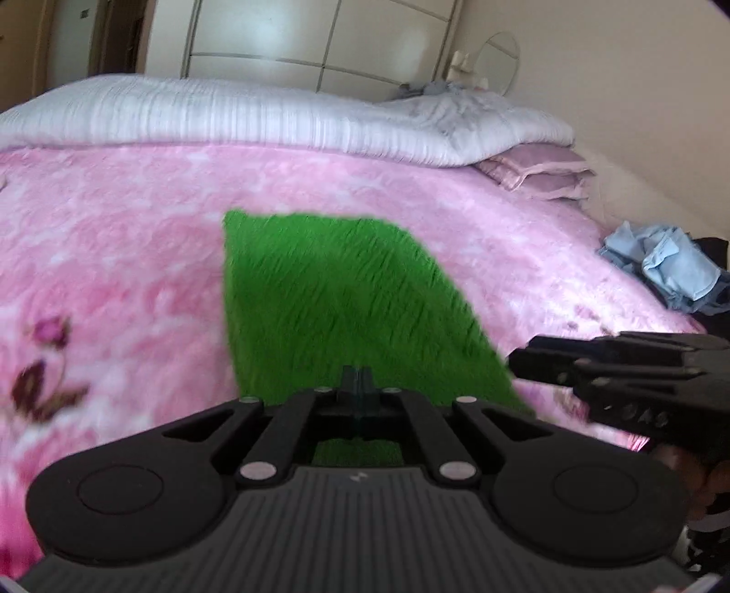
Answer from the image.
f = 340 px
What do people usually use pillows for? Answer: They are normally used to support the head while resting or sleeping.
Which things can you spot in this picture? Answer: Bed, floral cover, green cloth, white quilt, pillows, blue fabric, black gripper
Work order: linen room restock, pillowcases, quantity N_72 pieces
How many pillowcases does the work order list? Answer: The work order lists N_72 pieces.
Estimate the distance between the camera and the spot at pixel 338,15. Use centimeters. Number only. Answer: 153.6
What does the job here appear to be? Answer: Handling or folding a cloth
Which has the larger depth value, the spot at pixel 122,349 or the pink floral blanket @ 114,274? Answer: pink floral blanket @ 114,274
